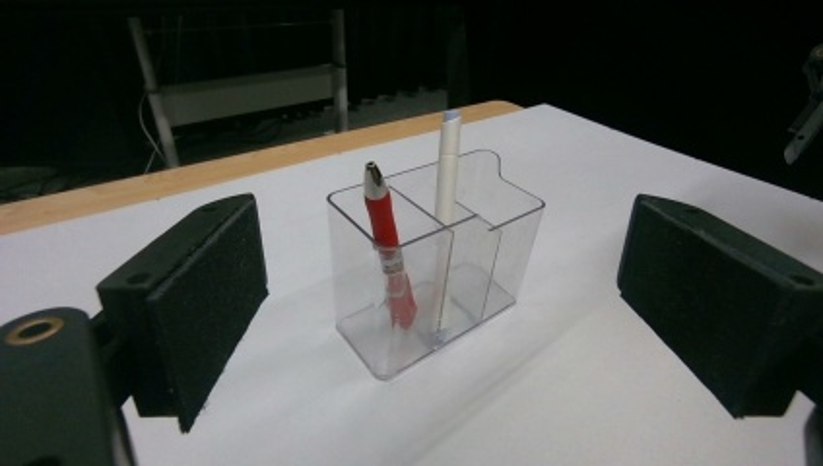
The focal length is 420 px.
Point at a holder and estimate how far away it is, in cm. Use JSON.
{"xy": [464, 257], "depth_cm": 24.1}
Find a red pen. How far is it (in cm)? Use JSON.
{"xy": [375, 189], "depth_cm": 18.0}
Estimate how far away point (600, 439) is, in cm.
23.6
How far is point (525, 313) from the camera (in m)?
0.314
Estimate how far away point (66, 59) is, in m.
1.454
